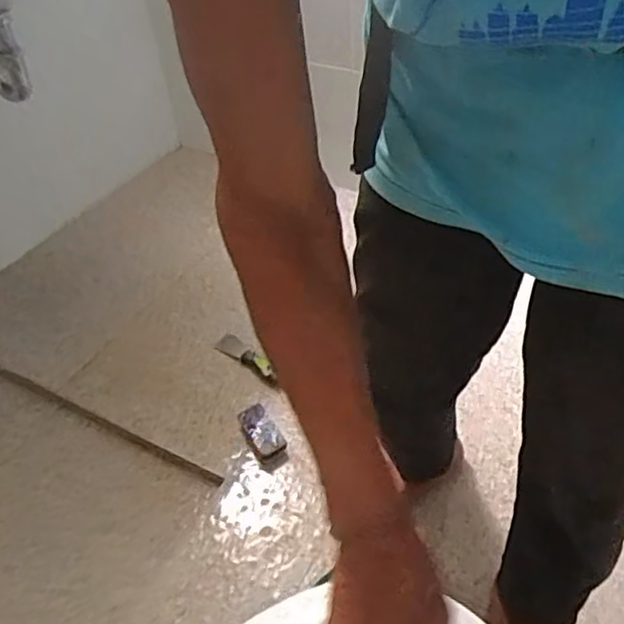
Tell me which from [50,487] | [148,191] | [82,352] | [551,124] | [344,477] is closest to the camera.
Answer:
[551,124]

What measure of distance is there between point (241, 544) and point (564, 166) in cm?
81.0

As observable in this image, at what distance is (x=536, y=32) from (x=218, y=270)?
1241mm

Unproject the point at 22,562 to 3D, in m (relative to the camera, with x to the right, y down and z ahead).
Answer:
(-0.455, 0.392, 1.082)

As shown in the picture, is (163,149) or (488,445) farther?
(163,149)

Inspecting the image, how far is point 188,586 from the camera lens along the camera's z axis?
0.99m

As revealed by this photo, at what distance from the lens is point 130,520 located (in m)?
1.11

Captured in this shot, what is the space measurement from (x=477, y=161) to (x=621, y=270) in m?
0.12

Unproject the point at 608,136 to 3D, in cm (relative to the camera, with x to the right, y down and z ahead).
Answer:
(18.3, -10.8, 37.1)

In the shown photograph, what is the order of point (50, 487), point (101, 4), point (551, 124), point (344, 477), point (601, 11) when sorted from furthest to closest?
point (101, 4) > point (50, 487) > point (344, 477) > point (551, 124) > point (601, 11)

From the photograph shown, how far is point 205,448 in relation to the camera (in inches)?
45.58

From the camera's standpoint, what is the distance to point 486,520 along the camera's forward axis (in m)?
1.01

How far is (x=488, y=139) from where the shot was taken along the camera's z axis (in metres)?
0.43

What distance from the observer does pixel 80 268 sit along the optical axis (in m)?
1.57

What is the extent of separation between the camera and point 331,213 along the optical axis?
1.327ft

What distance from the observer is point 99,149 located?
1626 millimetres

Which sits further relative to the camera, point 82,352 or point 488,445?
point 82,352

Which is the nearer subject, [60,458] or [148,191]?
[60,458]

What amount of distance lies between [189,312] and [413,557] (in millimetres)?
1021

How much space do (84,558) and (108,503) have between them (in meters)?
0.10

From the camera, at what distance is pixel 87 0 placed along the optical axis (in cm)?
143.4

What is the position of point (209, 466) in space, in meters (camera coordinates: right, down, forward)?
(-0.174, 0.263, 1.136)

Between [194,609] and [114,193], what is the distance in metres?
1.19
